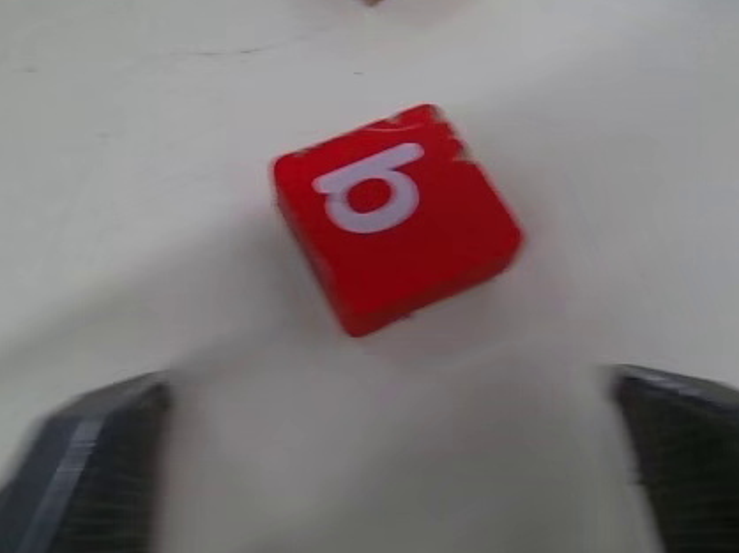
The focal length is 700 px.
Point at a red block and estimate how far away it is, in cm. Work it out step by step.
Location: (400, 223)
Opposite edges: (308, 256), (480, 170)
Size in the image = √((480 − 308)² + (256 − 170)²) = 192 px
Actual size ≈ 3.0 cm
Depth = focal length × actual size ÷ size in the image = 700 × 3.0 ÷ 192 = 10.9 cm
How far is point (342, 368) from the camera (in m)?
0.107
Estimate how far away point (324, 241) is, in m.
0.104
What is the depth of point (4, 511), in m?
0.065
